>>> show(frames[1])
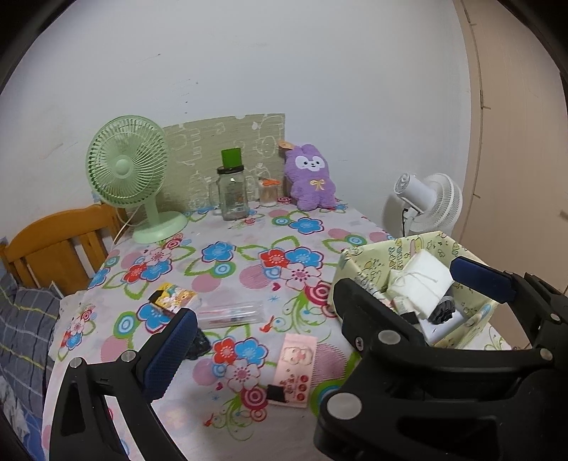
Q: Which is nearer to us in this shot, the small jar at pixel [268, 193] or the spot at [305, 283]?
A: The spot at [305, 283] is closer to the camera.
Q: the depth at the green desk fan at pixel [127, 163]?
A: Depth: 337 mm.
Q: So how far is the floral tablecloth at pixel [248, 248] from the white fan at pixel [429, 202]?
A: Just about 671 mm.
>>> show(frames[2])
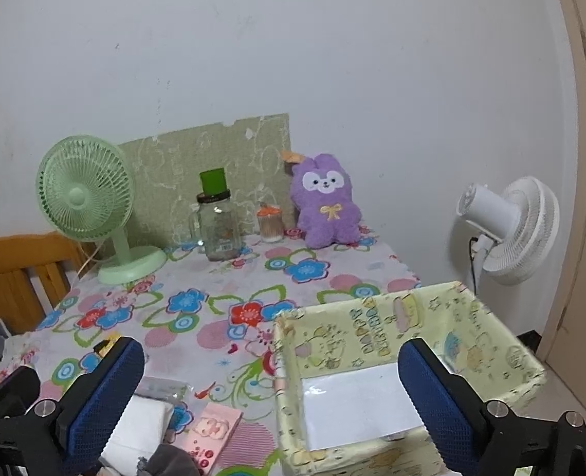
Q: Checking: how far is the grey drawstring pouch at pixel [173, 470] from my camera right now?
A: Roughly 186 mm.
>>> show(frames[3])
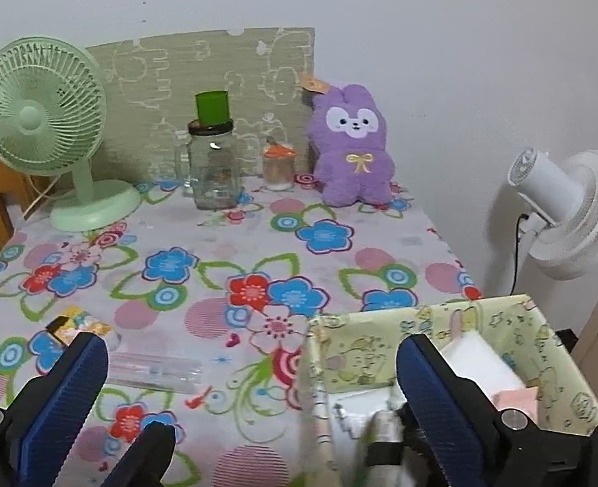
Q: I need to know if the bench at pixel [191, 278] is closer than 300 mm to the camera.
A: no
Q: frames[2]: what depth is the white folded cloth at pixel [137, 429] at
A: I'd say 227 mm.
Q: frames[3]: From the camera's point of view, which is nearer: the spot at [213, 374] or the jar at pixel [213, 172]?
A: The spot at [213, 374].
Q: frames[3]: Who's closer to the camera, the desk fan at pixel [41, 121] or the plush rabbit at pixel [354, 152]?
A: The desk fan.
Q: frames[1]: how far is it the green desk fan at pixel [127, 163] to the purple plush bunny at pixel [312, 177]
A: Looks like 473 mm.
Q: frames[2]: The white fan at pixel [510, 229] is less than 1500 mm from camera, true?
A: yes
